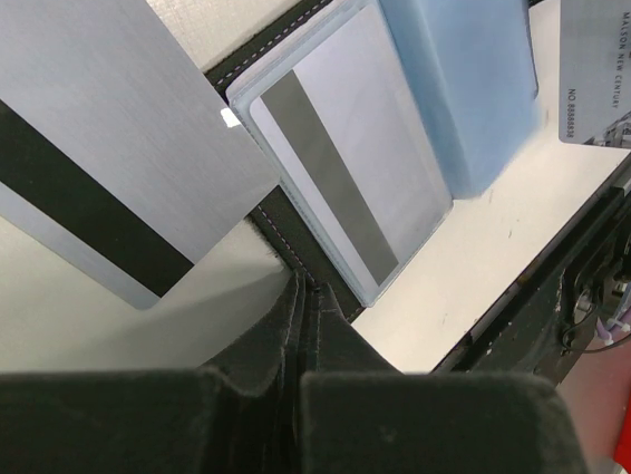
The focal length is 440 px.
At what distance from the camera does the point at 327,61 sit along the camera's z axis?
12.9cm

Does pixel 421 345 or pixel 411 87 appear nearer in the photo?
pixel 411 87

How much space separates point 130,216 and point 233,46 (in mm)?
52

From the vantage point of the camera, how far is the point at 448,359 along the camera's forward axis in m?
0.253

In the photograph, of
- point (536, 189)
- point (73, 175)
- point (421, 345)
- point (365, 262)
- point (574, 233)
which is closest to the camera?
point (73, 175)

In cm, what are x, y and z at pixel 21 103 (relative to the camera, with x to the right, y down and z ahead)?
(-6.1, -2.8, 9.3)

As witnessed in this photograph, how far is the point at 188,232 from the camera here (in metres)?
0.122

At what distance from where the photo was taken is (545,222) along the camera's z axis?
0.882ft

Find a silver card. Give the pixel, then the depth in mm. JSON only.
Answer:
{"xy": [96, 166], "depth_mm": 104}

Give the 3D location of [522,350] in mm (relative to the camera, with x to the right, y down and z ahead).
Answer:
(144, 79, 297)

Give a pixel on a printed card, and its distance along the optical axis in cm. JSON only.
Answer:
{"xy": [614, 55], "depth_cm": 15.9}

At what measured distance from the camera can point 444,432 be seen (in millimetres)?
31

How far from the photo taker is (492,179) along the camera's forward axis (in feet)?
0.621

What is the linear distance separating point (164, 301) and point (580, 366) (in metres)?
0.405

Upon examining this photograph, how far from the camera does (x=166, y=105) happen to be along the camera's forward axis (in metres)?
0.110

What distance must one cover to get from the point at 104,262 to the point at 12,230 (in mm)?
21

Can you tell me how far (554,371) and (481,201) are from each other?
0.212m

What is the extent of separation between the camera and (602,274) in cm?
33.7
